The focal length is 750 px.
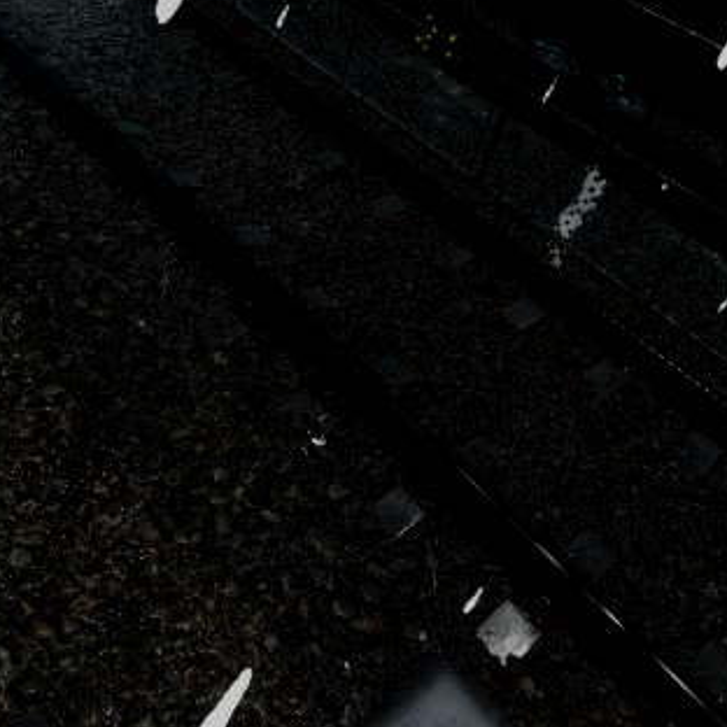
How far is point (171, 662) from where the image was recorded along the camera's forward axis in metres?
3.09

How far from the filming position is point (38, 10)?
23.6 feet

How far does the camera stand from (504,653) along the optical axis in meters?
3.35

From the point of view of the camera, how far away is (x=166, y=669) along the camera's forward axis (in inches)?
120

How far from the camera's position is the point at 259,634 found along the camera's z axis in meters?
3.29

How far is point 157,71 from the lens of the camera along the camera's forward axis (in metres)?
6.87

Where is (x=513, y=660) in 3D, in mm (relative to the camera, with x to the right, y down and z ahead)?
(682, 1278, 3320)

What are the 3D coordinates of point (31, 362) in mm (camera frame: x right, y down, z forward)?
(-1664, -35, 4103)

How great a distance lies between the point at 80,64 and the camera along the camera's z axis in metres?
6.58

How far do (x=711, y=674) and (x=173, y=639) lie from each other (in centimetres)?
240

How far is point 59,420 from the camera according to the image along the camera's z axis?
12.7ft

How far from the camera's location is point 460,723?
1510mm

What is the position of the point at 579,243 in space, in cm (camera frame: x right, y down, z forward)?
(228, -127, 745)
